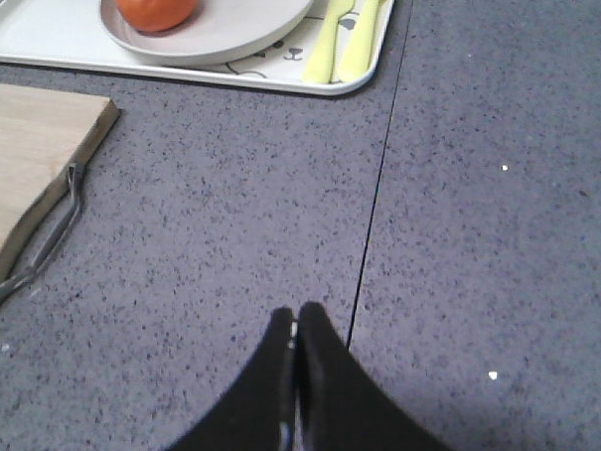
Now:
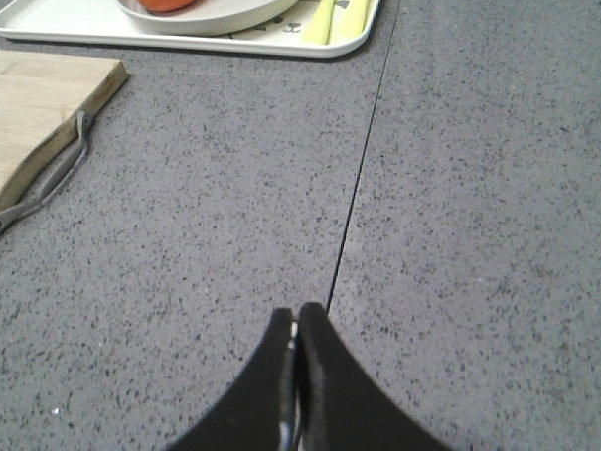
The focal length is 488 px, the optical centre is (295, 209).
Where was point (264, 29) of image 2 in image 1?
[264, 55]
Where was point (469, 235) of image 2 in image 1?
[483, 325]
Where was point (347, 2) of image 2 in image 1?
[352, 22]
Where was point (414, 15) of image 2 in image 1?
[425, 39]
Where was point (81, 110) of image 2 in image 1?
[72, 162]
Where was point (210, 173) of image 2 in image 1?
[210, 238]
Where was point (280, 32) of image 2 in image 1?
[281, 59]
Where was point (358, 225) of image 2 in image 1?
[366, 309]
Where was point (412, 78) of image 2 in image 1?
[422, 123]
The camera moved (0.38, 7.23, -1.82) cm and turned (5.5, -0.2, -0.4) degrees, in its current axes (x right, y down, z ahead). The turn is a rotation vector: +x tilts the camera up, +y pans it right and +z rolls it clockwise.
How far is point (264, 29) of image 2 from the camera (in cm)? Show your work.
In image 1: (264, 55)
Lens distortion: small
With the camera's turn undone = (264, 55) rotated by (-5.5, 0.2, 0.4) degrees = (267, 105)
Shift in y = 105 − 29 = 76 px
Pixels from centre = 105 − 209 = -104 px
Depth = (focal length × move down − pixels from centre × move ahead) ÷ shift = (488 × 7.23 − (-104) × (-1.82)) ÷ 76 = (3528.24 − 189.28) ÷ 76 = 3338.96 ÷ 76 = 43.9 cm
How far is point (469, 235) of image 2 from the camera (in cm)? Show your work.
In image 1: (483, 325)
Lens distortion: small
With the camera's turn undone = (483, 325) rotated by (-5.5, 0.2, 0.4) degrees = (489, 377)
Shift in y = 377 − 235 = 142 px
Pixels from centre = 377 − 209 = 168 px
Depth = (focal length × move down − pixels from centre × move ahead) ÷ shift = (488 × 7.23 − 168 × (-1.82)) ÷ 142 = (3528.24 − (-305.76)) ÷ 142 = 3834 ÷ 142 = 27.0 cm
